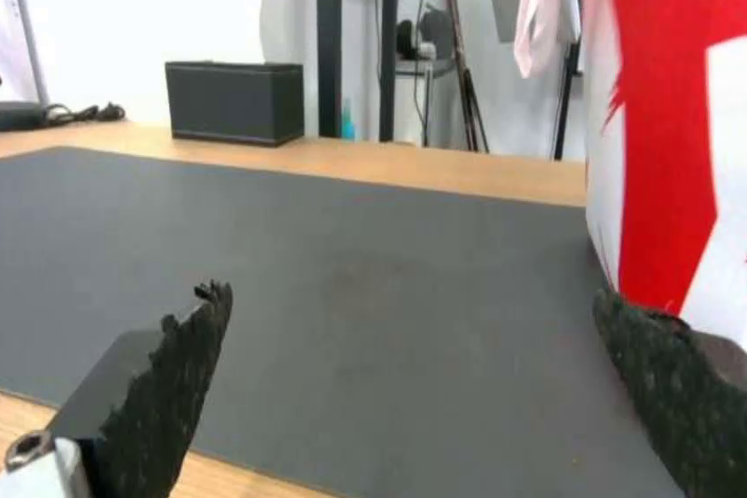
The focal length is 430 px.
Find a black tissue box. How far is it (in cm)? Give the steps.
Pixel: (221, 102)
Edge pixels: (169, 102), (303, 105)
Size in the image = sqrt((303 - 169)**2 + (105 - 102)**2) = 134 px
Actual size ~ 23.0 cm
Distance from the camera = focal length * actual size / size in the image = 430 * 23.0 / 134 = 73.8 cm
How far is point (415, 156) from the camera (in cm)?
71.7
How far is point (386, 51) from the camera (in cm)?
135.9
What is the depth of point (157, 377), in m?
0.096
